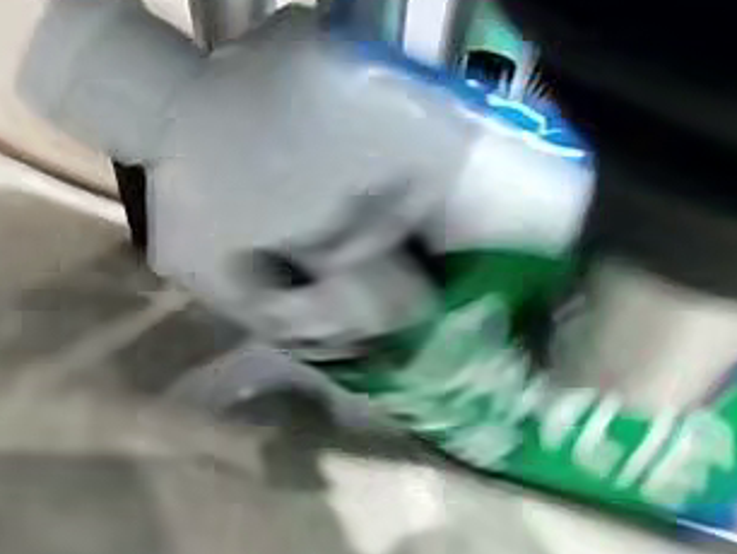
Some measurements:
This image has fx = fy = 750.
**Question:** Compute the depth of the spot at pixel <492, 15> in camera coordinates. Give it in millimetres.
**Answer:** 182 mm

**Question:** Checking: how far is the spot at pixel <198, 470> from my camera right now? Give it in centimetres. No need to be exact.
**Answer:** 13 cm

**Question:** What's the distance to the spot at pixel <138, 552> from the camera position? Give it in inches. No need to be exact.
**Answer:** 4 in

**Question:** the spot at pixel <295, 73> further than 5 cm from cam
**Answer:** yes

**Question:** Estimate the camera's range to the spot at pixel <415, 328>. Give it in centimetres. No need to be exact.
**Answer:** 14 cm

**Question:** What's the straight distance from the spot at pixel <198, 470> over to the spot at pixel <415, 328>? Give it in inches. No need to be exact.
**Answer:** 2 in

